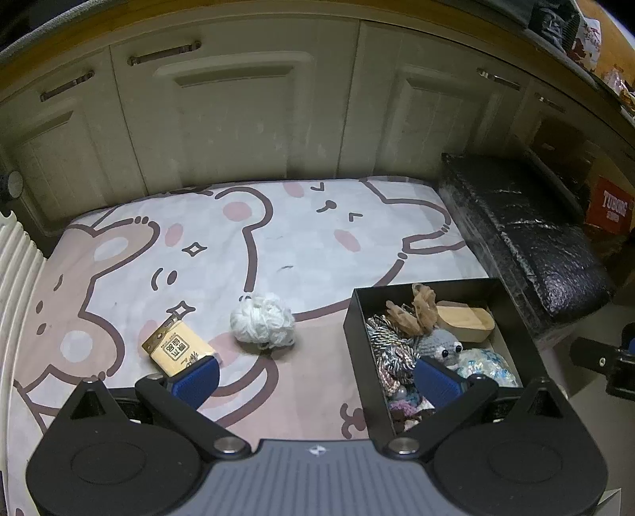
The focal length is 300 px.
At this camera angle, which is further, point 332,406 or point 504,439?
point 332,406

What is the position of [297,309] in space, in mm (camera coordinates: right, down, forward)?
(-28, 36, 344)

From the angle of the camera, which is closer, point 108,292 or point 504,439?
point 504,439

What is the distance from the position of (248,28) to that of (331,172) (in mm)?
297

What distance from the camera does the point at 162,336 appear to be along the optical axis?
10.67 inches

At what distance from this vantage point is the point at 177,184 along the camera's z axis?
1.436 feet

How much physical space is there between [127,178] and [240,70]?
0.821ft

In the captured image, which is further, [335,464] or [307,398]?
[307,398]

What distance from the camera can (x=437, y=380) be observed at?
10.5 cm

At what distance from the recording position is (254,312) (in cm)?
29.0

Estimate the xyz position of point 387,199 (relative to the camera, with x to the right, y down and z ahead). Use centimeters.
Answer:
(11.3, -13.4, 48.8)

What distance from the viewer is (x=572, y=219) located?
1.295ft

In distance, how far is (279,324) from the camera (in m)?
0.290

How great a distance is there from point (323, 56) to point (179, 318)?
15.43 inches

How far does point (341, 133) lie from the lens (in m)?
0.452

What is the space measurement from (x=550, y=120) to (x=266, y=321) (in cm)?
71.3

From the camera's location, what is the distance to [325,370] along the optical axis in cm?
30.3

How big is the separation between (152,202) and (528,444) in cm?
52.2

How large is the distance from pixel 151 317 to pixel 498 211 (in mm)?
497

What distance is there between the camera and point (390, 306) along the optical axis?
30.4 centimetres

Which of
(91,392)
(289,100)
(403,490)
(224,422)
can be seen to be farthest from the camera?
(289,100)

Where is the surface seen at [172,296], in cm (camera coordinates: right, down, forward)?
(-18.2, 2.2, 33.0)

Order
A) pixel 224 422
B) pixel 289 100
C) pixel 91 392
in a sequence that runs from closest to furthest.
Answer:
pixel 91 392, pixel 224 422, pixel 289 100
